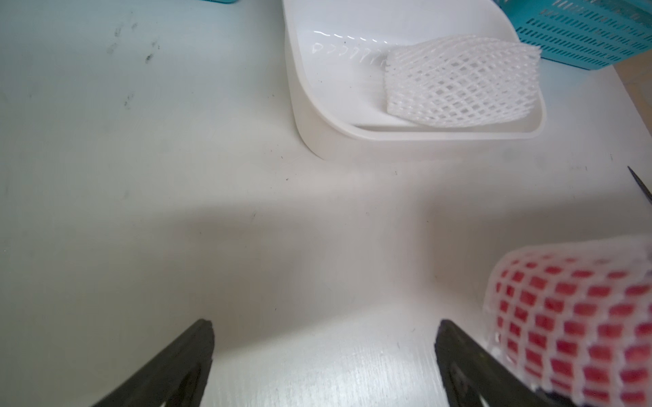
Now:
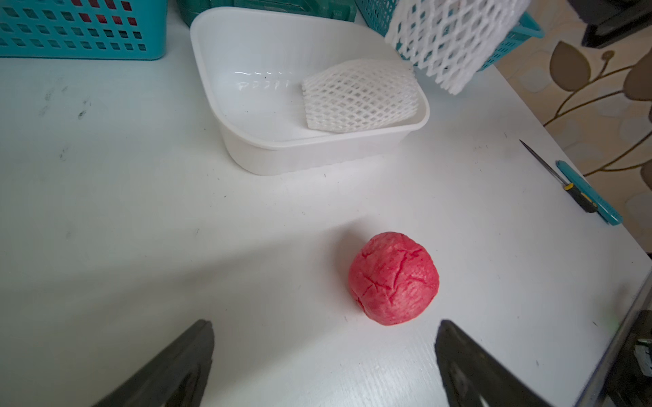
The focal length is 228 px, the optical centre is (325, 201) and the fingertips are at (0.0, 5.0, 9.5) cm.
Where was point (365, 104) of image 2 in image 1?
[468, 96]
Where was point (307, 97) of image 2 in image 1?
[397, 75]
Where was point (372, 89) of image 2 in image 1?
[482, 78]
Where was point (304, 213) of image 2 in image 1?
[367, 213]
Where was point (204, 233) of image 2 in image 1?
[260, 218]
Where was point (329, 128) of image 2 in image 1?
[413, 117]
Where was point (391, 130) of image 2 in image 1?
[493, 136]
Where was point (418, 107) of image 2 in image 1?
[532, 109]
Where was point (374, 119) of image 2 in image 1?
[472, 116]
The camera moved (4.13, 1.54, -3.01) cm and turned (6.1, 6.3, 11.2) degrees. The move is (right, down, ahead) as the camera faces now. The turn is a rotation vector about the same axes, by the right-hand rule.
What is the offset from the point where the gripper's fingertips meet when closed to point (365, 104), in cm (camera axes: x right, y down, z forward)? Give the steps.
In image 1: (468, 96)
Lens distortion: small
With the camera's turn undone = (468, 96) rotated by (-6.1, -6.3, -11.2) degrees = (412, 108)
Parallax in x = 412 - 365 = 47 px
Pixels from centre = 412 - 325 = 87 px
Depth = (focal length × move right - pixels from centre × move ahead) / parallax = (228 × 4.13 - 87 × (-3.01)) / 47 = (941.64 - (-261.87)) / 47 = 1203.51 / 47 = 25.6 cm
Right of the camera ≈ 4.6 cm
Down from the camera ≈ -10.2 cm
Offset = (right, down, depth) - fingertips = (4.6, -10.2, 25.6) - (0.0, 5.0, 9.5) = (4.6, -15.2, 16.1) cm
Between the fingers? no
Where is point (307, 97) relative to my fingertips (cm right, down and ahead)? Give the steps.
In image 1: (397, 75)
Lens distortion: small
With the camera's turn undone = (397, 75) rotated by (-6.1, -6.3, -11.2) degrees = (346, 99)
Parallax in x = 346 - 307 = 39 px
Pixels from centre = 346 - 325 = 21 px
Depth = (focal length × move right - pixels from centre × move ahead) / parallax = (228 × 4.13 - 21 × (-3.01)) / 39 = (941.64 - (-63.21)) / 39 = 1004.85 / 39 = 25.8 cm
Right of the camera ≈ -2.0 cm
Down from the camera ≈ -11.1 cm
Offset = (right, down, depth) - fingertips = (-2.0, -11.1, 25.8) - (0.0, 5.0, 9.5) = (-2.0, -16.1, 16.3) cm
Between the fingers? no
